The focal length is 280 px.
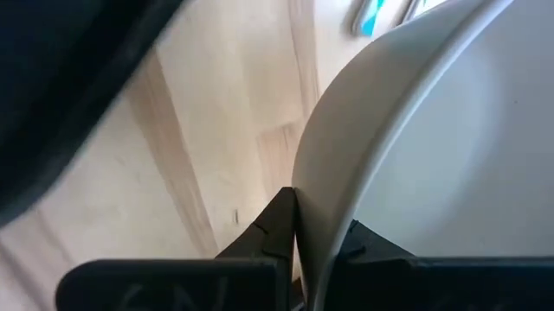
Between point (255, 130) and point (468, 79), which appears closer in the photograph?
point (468, 79)

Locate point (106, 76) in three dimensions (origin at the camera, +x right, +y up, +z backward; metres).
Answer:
(-0.071, 0.033, -0.117)

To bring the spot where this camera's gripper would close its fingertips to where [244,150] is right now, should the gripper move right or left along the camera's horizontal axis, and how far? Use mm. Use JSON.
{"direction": "left", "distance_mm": 31}

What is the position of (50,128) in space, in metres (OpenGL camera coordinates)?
(-0.095, 0.011, -0.118)

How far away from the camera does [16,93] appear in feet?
0.367

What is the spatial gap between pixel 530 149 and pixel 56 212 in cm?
23.1

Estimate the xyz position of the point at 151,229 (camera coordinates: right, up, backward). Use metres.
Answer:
(-0.074, -0.044, -0.167)

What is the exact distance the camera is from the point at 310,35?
18.6 centimetres

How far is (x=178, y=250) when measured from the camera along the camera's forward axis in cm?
18.3

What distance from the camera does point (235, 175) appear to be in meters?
0.189

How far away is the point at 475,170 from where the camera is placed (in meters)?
0.141

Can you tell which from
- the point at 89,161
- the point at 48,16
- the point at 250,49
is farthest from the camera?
the point at 250,49

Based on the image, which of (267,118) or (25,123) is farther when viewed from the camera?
(267,118)

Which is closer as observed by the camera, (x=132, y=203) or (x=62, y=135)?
(x=62, y=135)

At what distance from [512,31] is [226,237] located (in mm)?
190

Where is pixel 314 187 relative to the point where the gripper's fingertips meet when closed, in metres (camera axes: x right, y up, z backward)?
(0.001, 0.009, 0.028)

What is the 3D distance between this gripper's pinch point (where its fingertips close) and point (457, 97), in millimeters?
82

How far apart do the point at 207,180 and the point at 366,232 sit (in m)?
0.128

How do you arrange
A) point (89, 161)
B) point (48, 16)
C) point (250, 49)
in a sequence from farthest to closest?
1. point (250, 49)
2. point (89, 161)
3. point (48, 16)

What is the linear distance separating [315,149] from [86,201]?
12.3 centimetres

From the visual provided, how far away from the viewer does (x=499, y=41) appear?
10.7 centimetres

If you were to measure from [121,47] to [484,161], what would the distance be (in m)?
0.177

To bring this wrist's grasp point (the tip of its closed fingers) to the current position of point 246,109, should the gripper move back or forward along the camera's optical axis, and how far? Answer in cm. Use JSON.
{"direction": "forward", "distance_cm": 6.8}

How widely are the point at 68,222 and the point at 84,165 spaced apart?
0.031m

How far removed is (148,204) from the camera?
0.161 m

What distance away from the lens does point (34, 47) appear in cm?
11.0

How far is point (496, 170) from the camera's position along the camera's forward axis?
14.0cm
